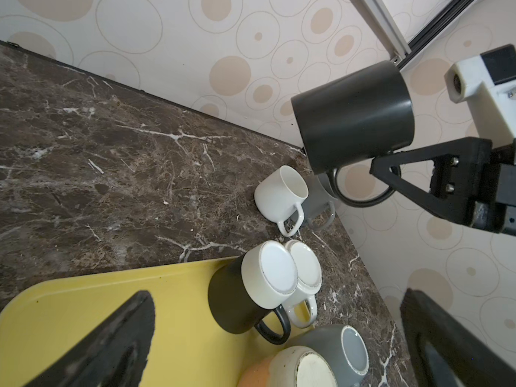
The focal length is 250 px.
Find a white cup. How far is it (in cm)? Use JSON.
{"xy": [280, 192], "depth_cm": 49.8}
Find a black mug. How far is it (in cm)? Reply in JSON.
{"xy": [250, 287], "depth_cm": 30.3}
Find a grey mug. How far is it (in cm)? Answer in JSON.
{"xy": [335, 341], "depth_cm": 32.1}
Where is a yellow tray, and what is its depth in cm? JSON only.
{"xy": [196, 355], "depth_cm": 29.3}
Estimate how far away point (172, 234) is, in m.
0.37
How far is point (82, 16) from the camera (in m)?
0.41
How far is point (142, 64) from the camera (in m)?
0.51
